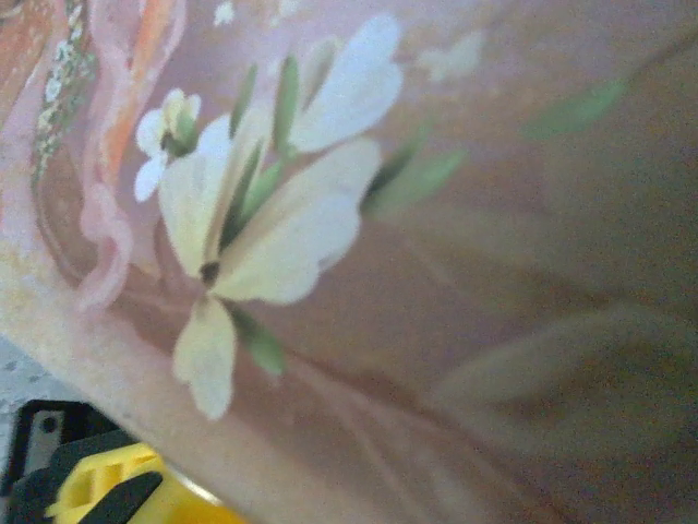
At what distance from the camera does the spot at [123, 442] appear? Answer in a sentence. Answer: The spot at [123, 442] is at a depth of 0.148 m.
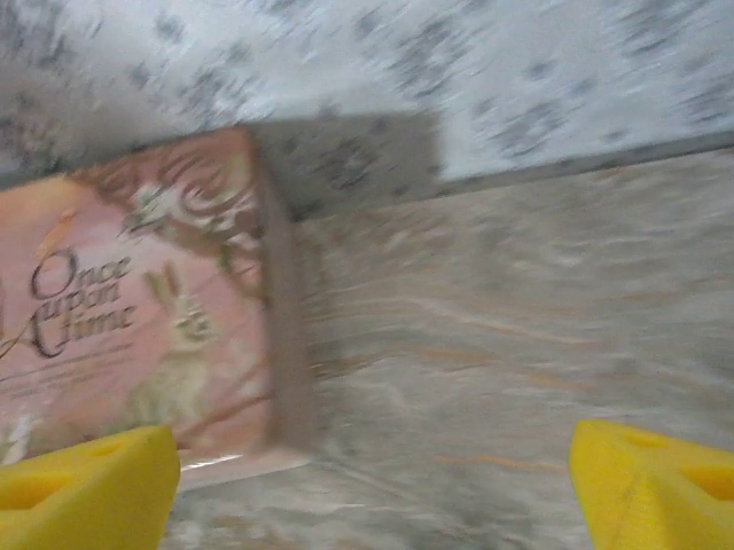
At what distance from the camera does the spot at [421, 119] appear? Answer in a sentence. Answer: The spot at [421, 119] is at a depth of 0.264 m.
